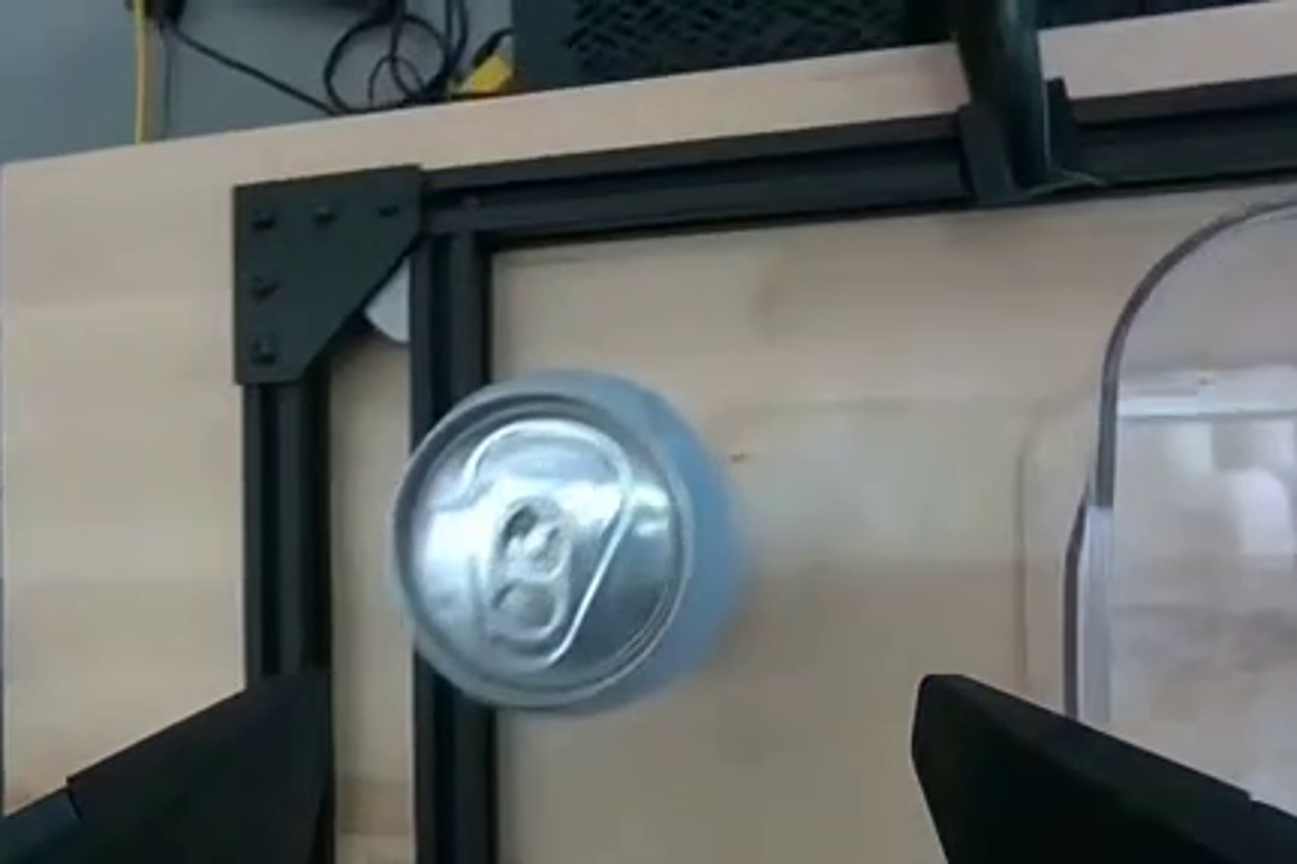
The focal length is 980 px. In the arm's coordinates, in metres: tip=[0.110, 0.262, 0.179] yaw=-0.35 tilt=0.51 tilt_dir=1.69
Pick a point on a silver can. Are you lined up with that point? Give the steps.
Silver can: pixel (567, 552)
Where the gripper would land: (723, 676)
Offset right in the picture ≈ -0.017 m
Offset up in the picture ≈ 0.024 m
Picture right, in the arm's axes = (cos(yaw), sin(yaw)) = (cos(-0.35), sin(-0.35)) = (0.939, -0.343)
Picture up, in the arm's axes = (-sin(yaw), cos(yaw)) = (0.343, 0.939)
Move = offset right × picture right + offset up × picture up = -0.017 × (0.939, -0.343) + 0.024 × (0.343, 0.939) = (-0.008, 0.028) m
Goal = tip + move = (0.110, 0.262) + (-0.008, 0.028) = (0.102, 0.290) m
Distance to move = √((-0.008)² + 0.028²) = 0.029 m
Lined up (within 0.02 m)? 0.029 ≥ 0.02, so no
